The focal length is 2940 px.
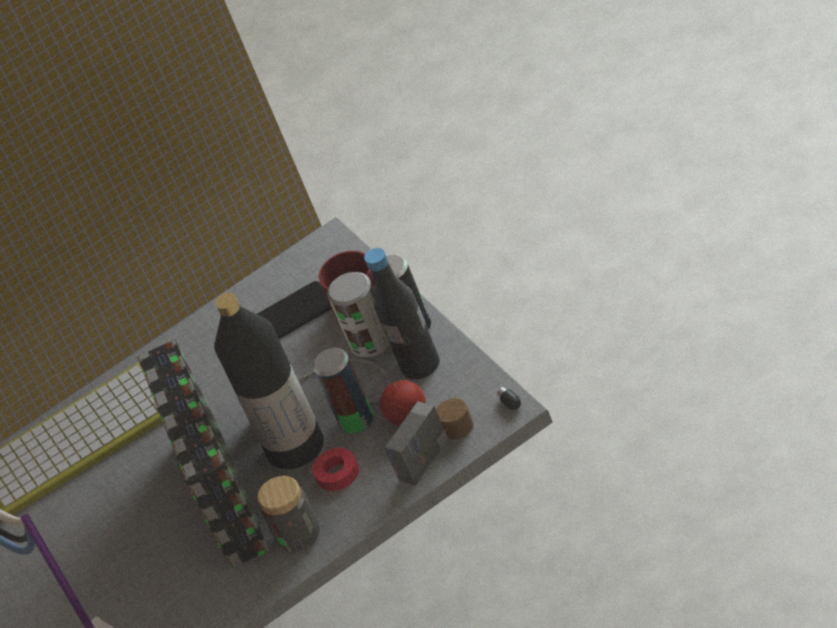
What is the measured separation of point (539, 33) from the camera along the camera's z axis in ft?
19.04

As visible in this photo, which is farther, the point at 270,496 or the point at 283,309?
the point at 283,309

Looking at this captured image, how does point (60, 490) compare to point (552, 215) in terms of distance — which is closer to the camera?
point (60, 490)

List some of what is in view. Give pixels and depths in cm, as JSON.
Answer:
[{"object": "plug", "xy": [509, 398], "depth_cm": 416.8}, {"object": "phone", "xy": [297, 309], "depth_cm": 444.0}]

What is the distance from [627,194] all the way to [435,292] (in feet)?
1.31

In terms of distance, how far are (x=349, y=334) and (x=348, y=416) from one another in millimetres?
153

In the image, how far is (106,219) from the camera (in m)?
4.50

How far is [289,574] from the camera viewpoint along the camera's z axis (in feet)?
13.40

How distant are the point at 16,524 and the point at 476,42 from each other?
2174 mm

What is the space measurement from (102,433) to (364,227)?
1.30 m

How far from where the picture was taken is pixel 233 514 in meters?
4.06

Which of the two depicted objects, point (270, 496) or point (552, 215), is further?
point (552, 215)

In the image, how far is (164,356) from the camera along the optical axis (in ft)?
13.72

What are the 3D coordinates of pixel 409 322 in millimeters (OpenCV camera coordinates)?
(-12, 12, 4200)

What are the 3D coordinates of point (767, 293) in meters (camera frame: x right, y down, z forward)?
(0.612, -0.035, 5.140)

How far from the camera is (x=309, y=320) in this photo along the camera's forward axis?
442.2cm

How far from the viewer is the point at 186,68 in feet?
14.56

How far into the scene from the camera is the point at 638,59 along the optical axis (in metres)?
5.67
